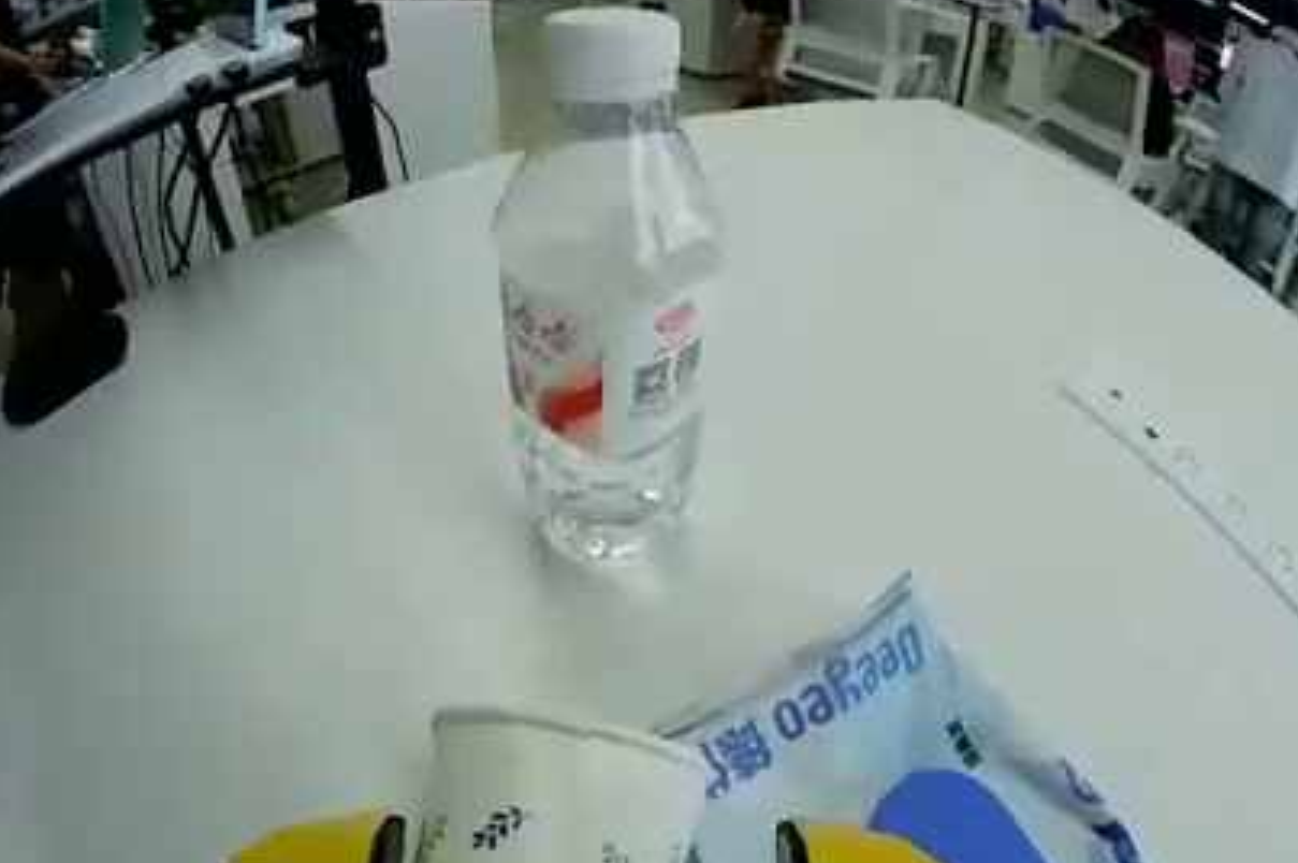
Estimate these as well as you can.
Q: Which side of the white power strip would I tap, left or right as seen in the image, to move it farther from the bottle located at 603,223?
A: left
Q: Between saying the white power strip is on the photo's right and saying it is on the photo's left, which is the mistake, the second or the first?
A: the second
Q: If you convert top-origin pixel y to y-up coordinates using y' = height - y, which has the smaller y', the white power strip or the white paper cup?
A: the white paper cup
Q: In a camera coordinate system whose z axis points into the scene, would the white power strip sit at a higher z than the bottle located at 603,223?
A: yes
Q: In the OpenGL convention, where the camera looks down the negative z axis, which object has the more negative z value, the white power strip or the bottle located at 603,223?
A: the white power strip
